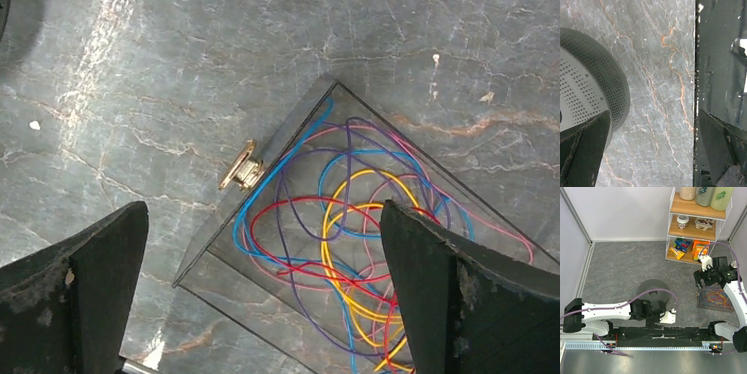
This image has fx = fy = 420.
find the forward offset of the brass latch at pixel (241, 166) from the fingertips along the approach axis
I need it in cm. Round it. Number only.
8

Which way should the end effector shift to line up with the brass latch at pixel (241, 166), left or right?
left

